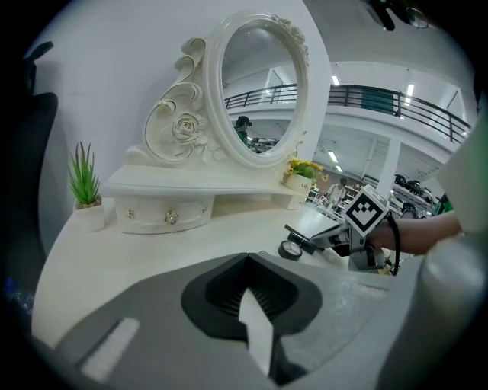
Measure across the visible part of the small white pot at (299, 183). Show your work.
Physical size ~ 12.9 cm
Opposite edges: (286, 179), (311, 188)
Size in pixels = sqrt((311 - 286)**2 + (188 - 179)**2) = 27 px
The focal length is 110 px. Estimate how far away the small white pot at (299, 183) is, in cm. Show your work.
Distance from the camera = focal length * physical size / size in pixels = 110 * 12.9 / 27 = 52.6 cm
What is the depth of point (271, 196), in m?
0.571
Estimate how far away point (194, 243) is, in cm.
18.1
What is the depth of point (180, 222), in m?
0.184
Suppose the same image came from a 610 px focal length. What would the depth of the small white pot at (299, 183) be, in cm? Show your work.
Distance from the camera = focal length * physical size / size in pixels = 610 * 12.9 / 27 = 291.4 cm
